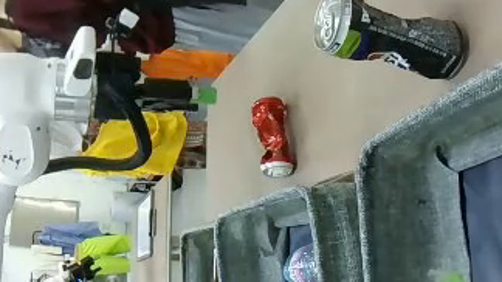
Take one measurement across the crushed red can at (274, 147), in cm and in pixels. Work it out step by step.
Actual size ~ 12.1 cm
Edge pixels: (266, 98), (279, 175)
Size in pixels = sqrt((279 - 266)**2 + (175 - 98)**2) = 78 px
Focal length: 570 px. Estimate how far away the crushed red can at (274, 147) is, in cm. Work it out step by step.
Distance = focal length * actual size / size in pixels = 570 * 12.1 / 78 = 88.4 cm
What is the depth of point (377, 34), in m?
0.46
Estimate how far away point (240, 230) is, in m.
0.81
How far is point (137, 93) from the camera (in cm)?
72.8
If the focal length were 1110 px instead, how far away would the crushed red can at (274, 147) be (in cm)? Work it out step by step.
Distance = focal length * actual size / size in pixels = 1110 * 12.1 / 78 = 172.2 cm
